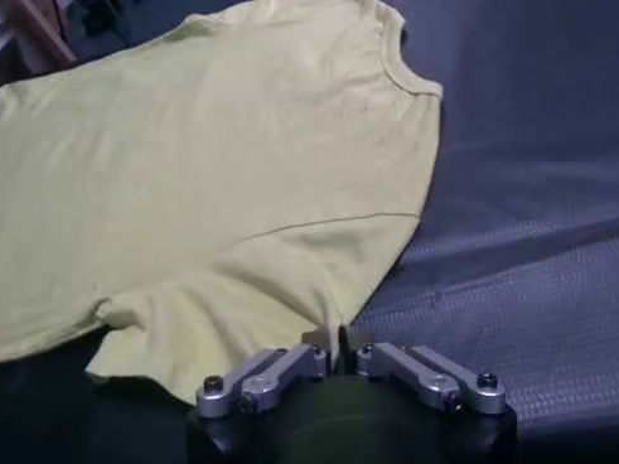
Using depth, how far is the point at (x=482, y=47) from the T-shirt at (x=201, y=177)? Report lengths in meters. Return JSON.

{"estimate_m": 0.284}

How far is it from the point at (x=68, y=153) over to the point at (x=477, y=52)? Report lengths in meters. Return JSON.

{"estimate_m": 0.440}

Judging from the image, how far is the point at (x=554, y=165) from the point at (x=458, y=206)? Report lengths in meters. Return JSON.

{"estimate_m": 0.070}

